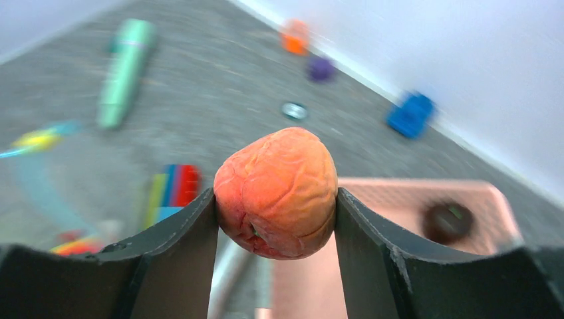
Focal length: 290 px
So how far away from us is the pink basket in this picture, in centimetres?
36.1
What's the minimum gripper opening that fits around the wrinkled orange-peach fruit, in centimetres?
5.4
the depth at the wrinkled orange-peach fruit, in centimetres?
11.8
